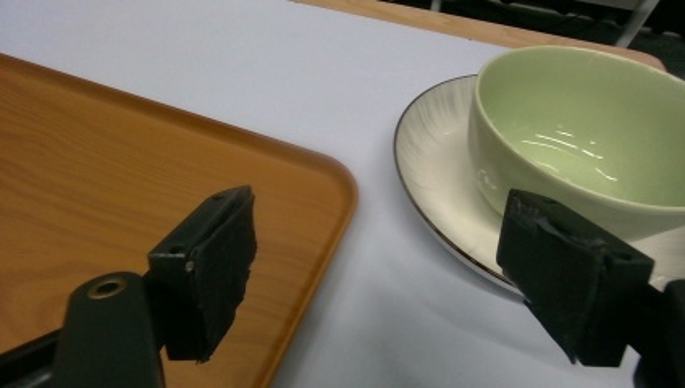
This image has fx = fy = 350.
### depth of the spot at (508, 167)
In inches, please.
6.1 in.

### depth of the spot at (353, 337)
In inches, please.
6.6 in.

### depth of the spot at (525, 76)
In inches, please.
8.2 in.

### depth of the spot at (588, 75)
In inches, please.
8.1 in.

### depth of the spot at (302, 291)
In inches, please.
7.0 in.

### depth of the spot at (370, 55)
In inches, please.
13.1 in.

